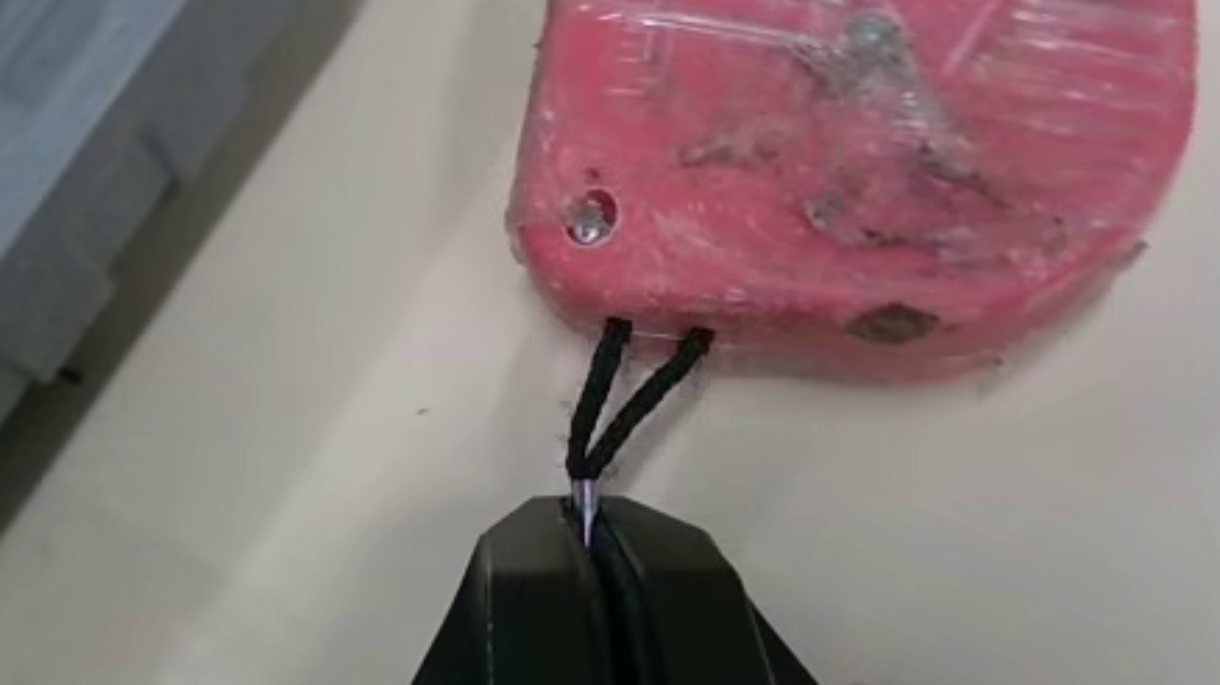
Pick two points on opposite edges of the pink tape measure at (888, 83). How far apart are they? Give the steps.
True size ~ 5.7 cm
Opposite edges: (542, 36), (1190, 125)
Size in pixels = sqrt((1190 - 542)**2 + (125 - 36)**2) = 654 px
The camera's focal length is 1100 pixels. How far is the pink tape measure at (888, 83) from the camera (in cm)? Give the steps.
Depth = focal length * true size / size in pixels = 1100 * 5.7 / 654 = 9.6 cm
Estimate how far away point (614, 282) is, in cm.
9.6
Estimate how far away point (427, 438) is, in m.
0.10
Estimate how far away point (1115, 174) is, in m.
0.09
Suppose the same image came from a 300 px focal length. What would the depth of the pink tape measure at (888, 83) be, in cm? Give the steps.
Depth = focal length * true size / size in pixels = 300 * 5.7 / 654 = 2.6 cm
